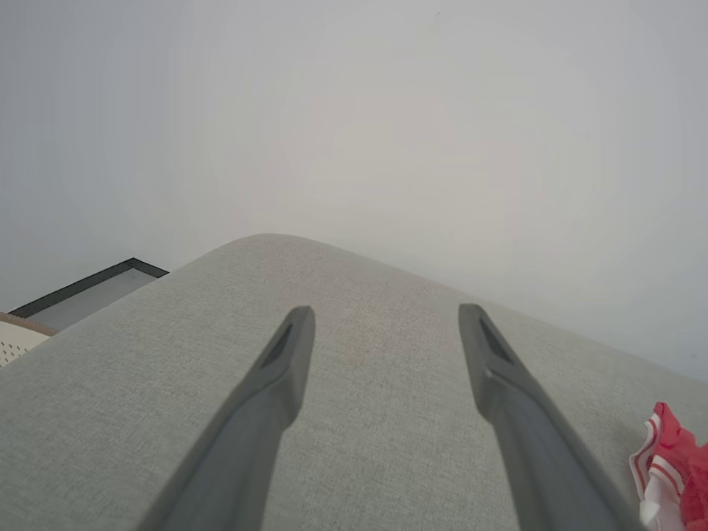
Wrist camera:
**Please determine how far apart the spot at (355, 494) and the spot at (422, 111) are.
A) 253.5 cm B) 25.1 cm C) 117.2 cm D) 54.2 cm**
D) 54.2 cm

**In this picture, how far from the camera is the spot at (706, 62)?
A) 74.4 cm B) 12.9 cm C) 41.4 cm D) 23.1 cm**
C) 41.4 cm

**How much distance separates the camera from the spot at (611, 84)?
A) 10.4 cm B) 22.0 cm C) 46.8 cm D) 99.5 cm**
C) 46.8 cm

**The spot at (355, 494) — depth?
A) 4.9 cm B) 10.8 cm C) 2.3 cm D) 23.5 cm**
D) 23.5 cm

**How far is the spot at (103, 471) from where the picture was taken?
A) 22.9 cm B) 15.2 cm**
A) 22.9 cm

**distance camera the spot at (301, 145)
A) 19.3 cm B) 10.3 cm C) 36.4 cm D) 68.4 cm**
D) 68.4 cm

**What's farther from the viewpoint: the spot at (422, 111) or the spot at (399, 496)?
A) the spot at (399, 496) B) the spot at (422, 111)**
B) the spot at (422, 111)

